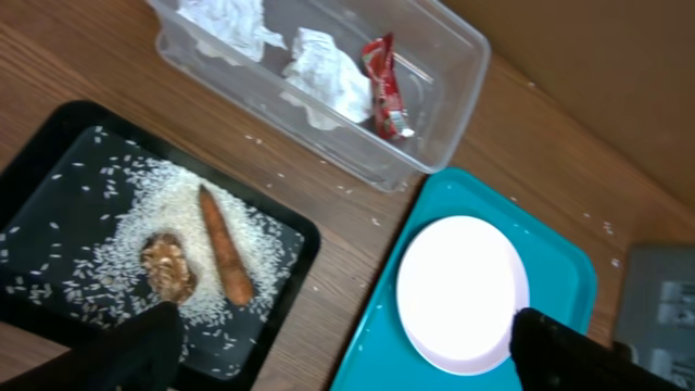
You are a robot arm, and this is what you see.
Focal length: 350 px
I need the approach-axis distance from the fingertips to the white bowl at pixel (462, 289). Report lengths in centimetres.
27.5
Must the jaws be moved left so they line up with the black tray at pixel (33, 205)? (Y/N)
Y
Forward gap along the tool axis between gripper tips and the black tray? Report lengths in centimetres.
21.1
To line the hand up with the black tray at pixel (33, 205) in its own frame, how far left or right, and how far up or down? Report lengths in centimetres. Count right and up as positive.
-28.8, -7.6
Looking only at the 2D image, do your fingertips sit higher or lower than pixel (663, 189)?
lower
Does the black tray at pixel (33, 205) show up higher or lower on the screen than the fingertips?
higher
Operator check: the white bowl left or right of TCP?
right
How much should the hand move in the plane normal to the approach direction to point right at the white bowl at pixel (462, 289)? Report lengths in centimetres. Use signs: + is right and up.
14.2, -22.7
